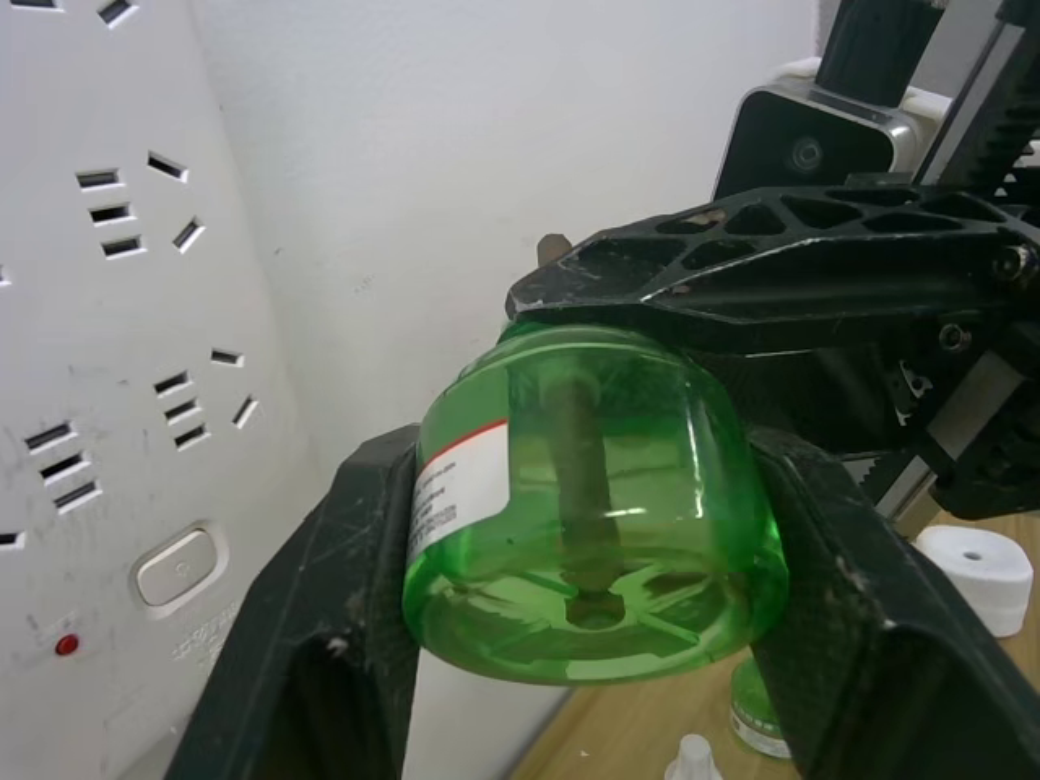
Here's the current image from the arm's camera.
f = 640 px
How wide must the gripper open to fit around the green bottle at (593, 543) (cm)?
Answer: 3.9 centimeters.
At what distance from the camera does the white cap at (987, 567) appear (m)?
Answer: 0.383 meters.
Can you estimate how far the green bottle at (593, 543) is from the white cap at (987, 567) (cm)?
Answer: 43.5 centimeters.
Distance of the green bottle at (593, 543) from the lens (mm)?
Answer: 61 millimeters.
